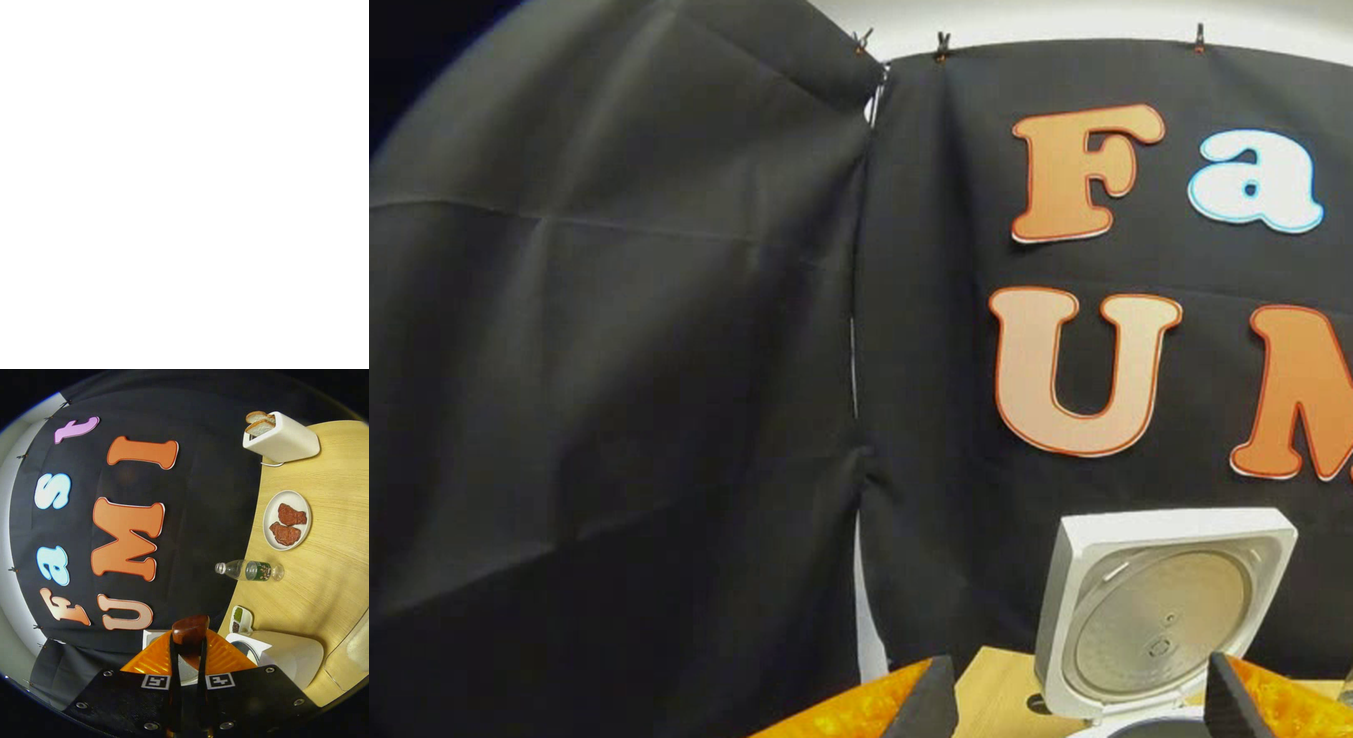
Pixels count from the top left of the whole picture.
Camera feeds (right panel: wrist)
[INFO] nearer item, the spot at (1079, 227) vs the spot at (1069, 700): spot at (1069, 700)
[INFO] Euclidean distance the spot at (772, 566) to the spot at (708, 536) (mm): 156
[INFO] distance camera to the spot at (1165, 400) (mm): 726
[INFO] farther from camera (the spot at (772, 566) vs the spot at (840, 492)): spot at (840, 492)
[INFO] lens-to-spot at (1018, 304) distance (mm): 892
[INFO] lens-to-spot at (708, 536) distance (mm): 737
